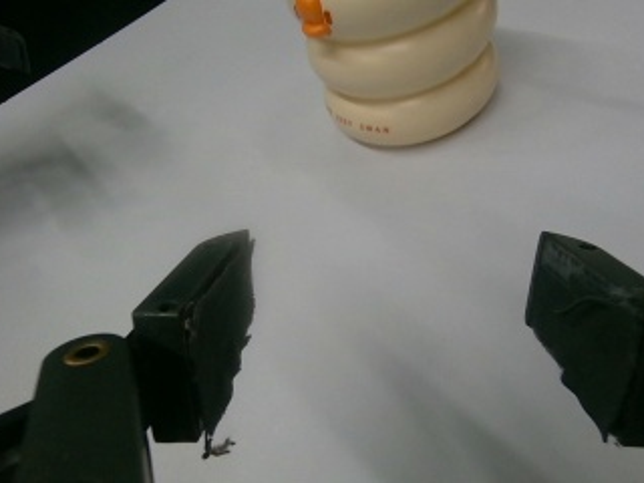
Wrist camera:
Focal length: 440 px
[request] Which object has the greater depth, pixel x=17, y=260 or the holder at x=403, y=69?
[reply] pixel x=17, y=260
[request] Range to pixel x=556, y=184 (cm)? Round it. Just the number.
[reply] 20
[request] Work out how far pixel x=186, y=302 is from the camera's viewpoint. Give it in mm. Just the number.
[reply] 71
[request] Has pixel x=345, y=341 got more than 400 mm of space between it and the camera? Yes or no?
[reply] no
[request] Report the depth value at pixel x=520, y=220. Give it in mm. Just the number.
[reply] 194
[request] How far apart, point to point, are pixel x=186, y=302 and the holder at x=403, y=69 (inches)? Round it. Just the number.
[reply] 7
